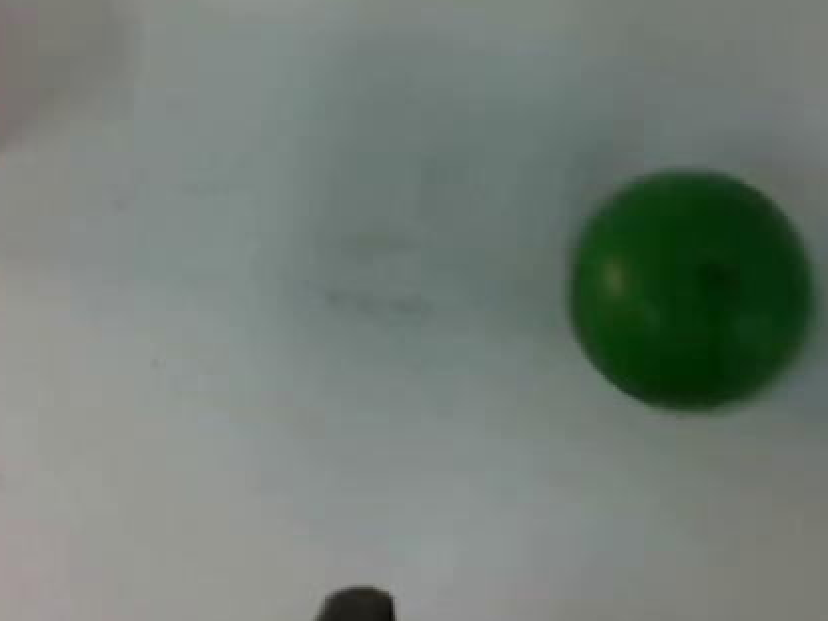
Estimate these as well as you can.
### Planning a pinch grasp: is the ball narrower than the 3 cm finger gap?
No.

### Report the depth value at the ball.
About 21.2 cm from the camera.

